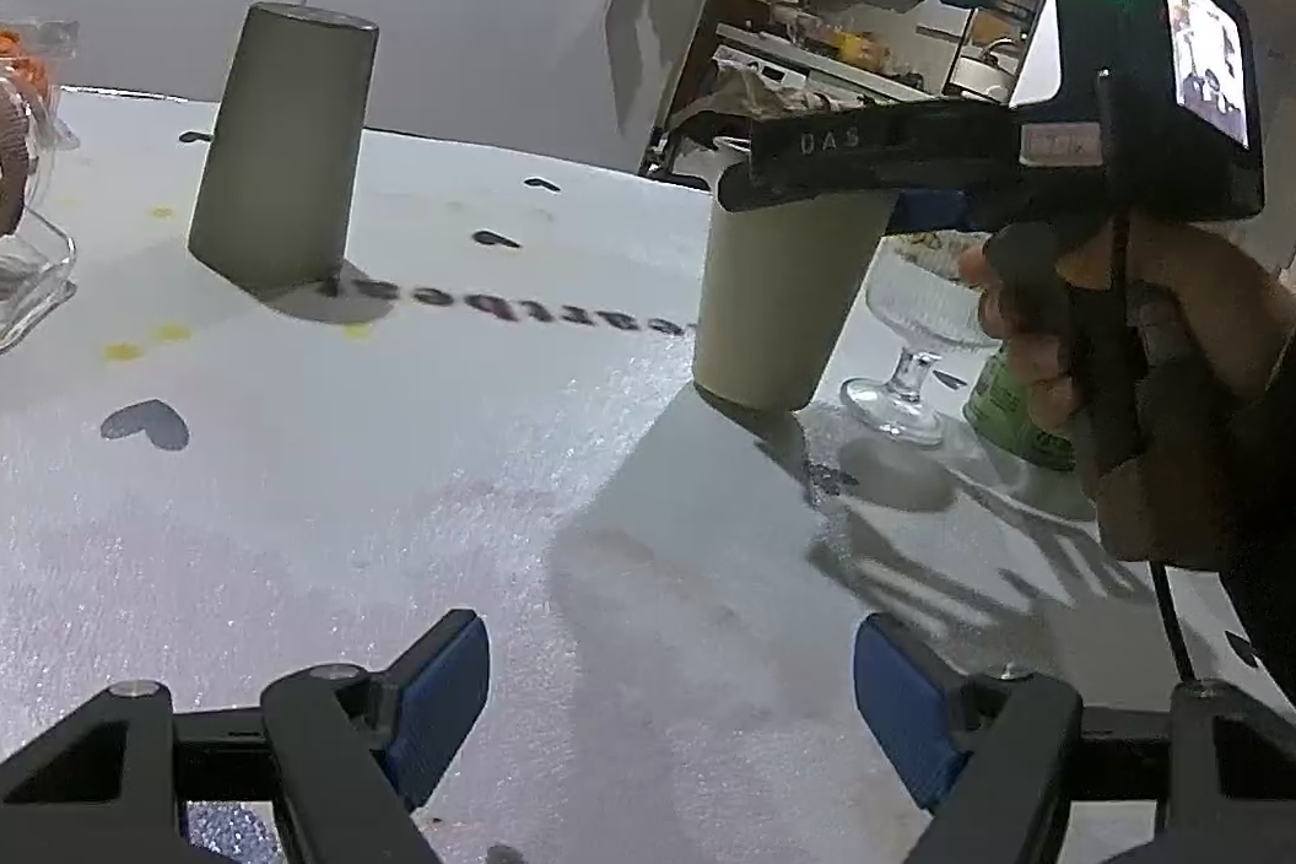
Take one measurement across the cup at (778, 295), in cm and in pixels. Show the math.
Real span ≈ 6.3 cm
Edge pixels: (702, 286), (851, 305)
Span in the image = √((851 - 702)² + (305 - 286)²) = 150 px
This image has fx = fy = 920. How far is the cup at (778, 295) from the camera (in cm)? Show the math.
Distance from the camera = focal length × real span / span in the image = 920 × 6.3 / 150 = 38.6 cm
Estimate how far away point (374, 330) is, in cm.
35.1
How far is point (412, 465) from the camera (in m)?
0.274
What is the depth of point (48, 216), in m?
0.345
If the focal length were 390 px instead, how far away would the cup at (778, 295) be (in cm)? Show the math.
Distance from the camera = focal length × real span / span in the image = 390 × 6.3 / 150 = 16.4 cm
